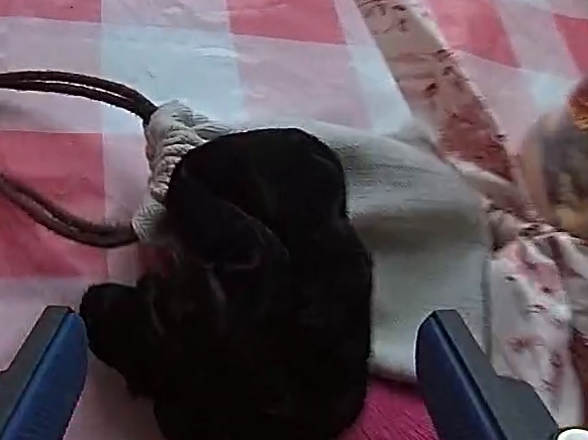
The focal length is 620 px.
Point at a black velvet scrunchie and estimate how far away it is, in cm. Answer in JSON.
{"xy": [246, 340], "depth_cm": 14.7}
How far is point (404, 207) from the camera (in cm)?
20.7
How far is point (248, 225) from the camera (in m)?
0.15
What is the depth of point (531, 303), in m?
0.19
